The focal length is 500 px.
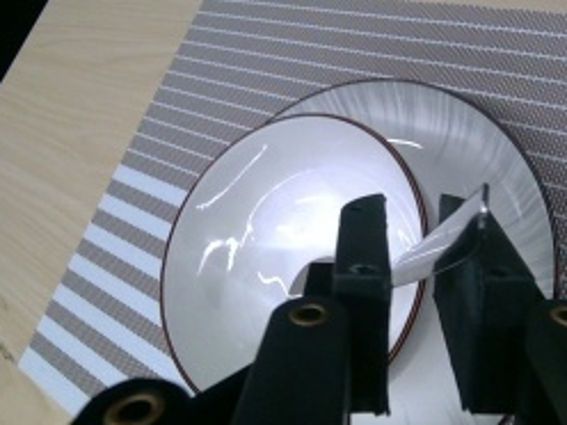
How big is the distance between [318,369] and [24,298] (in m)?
0.38

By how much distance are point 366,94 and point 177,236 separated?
112 millimetres

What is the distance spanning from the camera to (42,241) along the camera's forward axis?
39.5 centimetres

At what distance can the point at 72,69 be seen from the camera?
0.45 metres

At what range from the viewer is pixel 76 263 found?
366 mm

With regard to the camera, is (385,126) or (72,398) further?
(72,398)

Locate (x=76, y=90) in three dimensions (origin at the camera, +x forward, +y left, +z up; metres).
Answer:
(0.435, 0.167, 0.101)

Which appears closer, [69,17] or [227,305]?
[227,305]

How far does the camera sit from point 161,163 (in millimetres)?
351

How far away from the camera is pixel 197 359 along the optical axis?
0.20m

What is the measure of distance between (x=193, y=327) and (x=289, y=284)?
4.4 cm

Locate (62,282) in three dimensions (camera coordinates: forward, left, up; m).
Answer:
(0.368, 0.148, -0.047)

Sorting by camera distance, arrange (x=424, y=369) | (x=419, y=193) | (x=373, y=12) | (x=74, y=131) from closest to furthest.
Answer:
(x=419, y=193), (x=424, y=369), (x=373, y=12), (x=74, y=131)

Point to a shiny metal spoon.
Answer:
[435, 245]

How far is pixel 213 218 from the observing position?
22.0 centimetres

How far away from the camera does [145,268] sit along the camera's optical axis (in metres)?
0.33

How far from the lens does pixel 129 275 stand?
1.099 feet

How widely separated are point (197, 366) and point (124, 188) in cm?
19.8
